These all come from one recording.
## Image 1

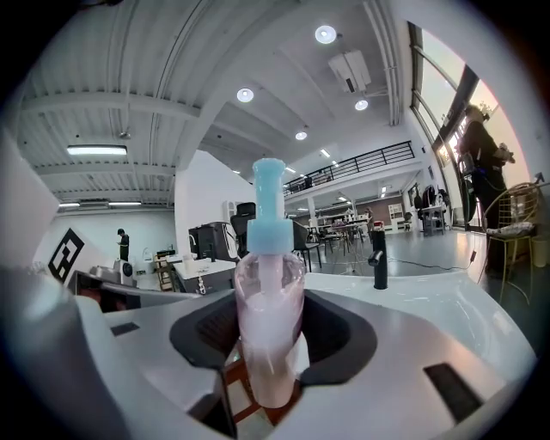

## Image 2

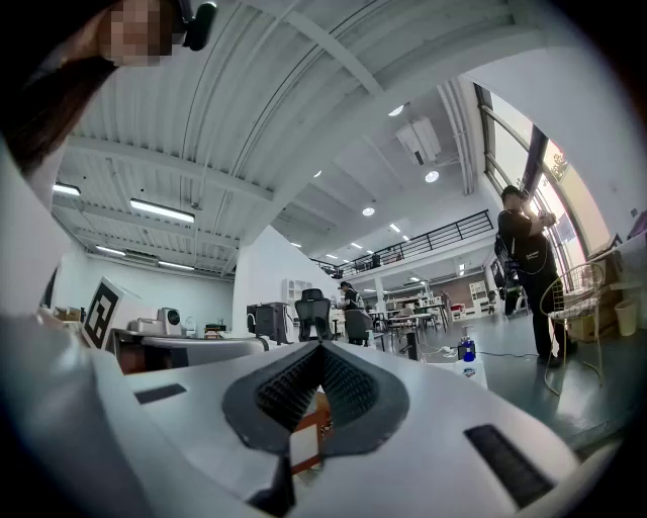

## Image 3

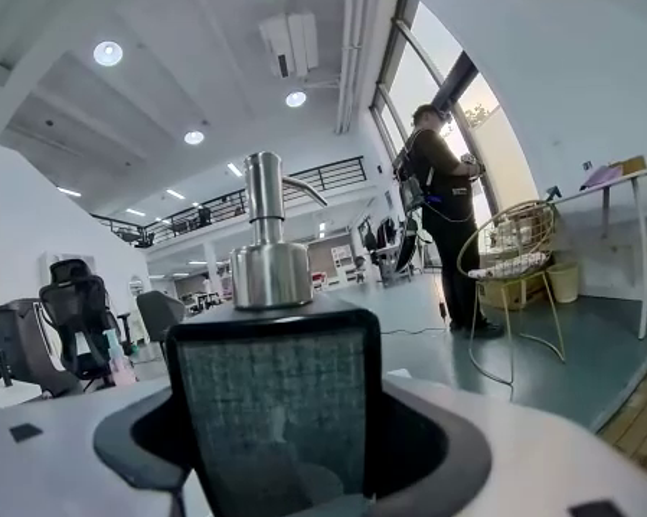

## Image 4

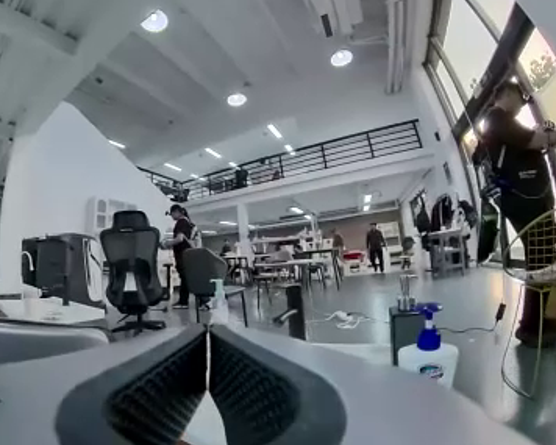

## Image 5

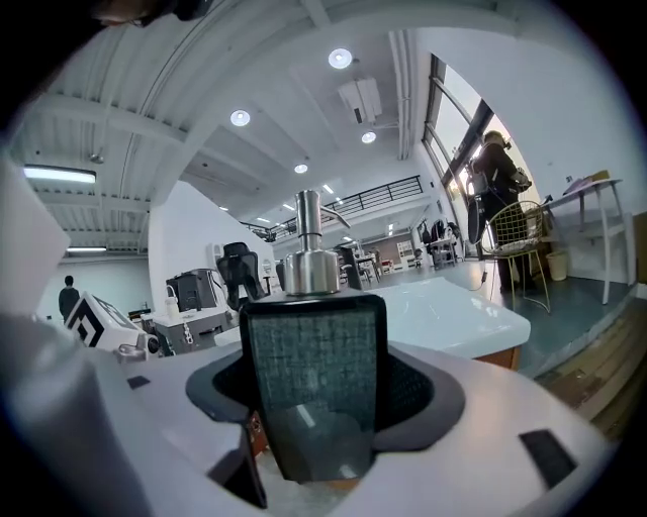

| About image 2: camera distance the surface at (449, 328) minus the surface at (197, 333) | -72 centimetres. |
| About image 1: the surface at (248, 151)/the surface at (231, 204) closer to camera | The surface at (231, 204). |
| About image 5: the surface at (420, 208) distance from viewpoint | 521 centimetres. |
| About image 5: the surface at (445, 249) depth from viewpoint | 348 centimetres. |
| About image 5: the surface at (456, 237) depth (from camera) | 342 centimetres. |
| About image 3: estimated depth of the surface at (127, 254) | 374 centimetres. |
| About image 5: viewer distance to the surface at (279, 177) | 653 centimetres. |
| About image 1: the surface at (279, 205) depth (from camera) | 7 centimetres. |
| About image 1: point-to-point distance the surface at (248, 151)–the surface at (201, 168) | 437 centimetres. |
